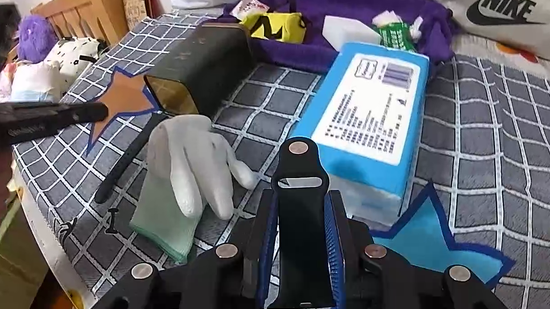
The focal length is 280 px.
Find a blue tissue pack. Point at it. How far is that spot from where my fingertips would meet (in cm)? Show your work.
Where the fingertips would meet: at (303, 203), depth ≈ 12.9 cm
Blue tissue pack: at (364, 116), depth ≈ 20.5 cm
Ahead = object depth − fingertip depth = 20.5 − 12.9 = 7.6 cm
Right of the fingertips ≈ 4.6 cm
Down from the fingertips ≈ -4.4 cm
Total distance = √(ahead² + right² + down²) = √(7.6² + 4.6² + (-4.4)²) = 9.9 cm
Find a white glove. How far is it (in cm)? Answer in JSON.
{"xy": [199, 161], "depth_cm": 20.1}
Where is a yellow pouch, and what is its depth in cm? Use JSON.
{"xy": [286, 27], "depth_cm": 36.1}
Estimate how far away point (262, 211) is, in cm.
9.7
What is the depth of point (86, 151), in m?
0.29
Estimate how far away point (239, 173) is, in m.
0.23
